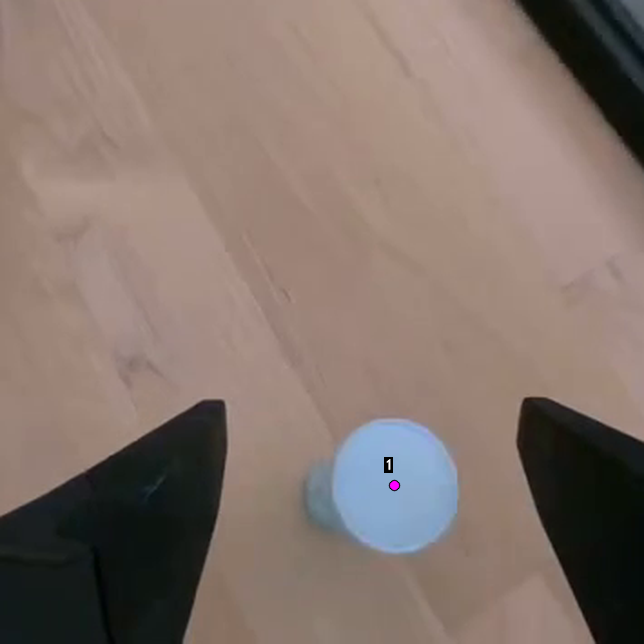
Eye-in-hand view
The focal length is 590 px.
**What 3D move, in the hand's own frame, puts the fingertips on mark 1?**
The fingertips need to go 0.4 cm to the right, 1.0 cm down and 0.7 cm back.

